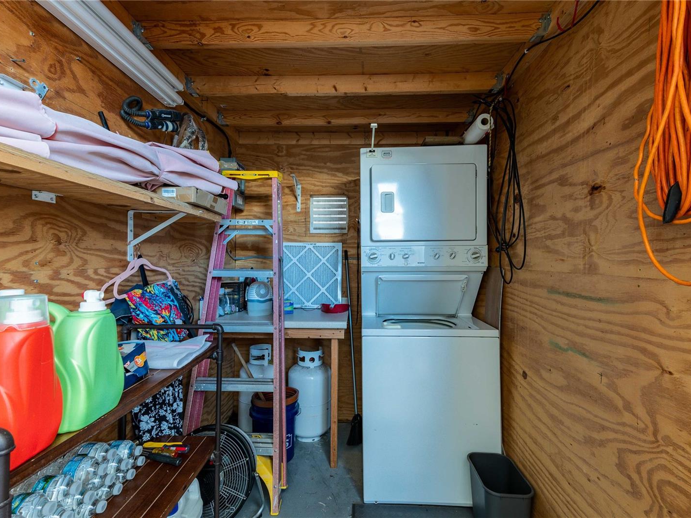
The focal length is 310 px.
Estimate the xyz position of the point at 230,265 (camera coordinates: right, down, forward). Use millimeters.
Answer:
(-952, 54, 2519)

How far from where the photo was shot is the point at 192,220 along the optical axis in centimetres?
196

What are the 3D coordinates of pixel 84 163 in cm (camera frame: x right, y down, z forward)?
(-69, -26, 81)

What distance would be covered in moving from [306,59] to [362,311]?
1542mm

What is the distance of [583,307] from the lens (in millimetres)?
1141

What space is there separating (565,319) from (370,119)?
1.72 metres

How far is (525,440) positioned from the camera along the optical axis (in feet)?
5.00

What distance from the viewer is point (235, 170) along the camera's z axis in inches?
67.3

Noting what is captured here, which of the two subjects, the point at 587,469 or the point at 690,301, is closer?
the point at 690,301

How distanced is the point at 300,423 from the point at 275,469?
0.62 meters

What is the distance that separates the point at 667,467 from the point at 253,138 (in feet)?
9.20

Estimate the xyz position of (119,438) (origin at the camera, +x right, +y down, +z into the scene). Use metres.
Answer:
(-0.98, 0.78, 1.33)

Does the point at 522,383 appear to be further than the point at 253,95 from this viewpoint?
No

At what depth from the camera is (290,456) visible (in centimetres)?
203

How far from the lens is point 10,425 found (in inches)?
21.9

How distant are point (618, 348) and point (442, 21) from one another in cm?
149

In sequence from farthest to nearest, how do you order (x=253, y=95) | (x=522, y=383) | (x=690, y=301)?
(x=253, y=95)
(x=522, y=383)
(x=690, y=301)

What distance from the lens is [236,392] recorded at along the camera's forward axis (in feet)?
8.53

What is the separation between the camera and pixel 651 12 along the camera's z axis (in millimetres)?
880

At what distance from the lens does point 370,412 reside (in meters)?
1.67

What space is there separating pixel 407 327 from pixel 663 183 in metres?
1.31

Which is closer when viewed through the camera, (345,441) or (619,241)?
(619,241)

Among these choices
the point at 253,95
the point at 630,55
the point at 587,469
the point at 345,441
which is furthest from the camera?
the point at 345,441
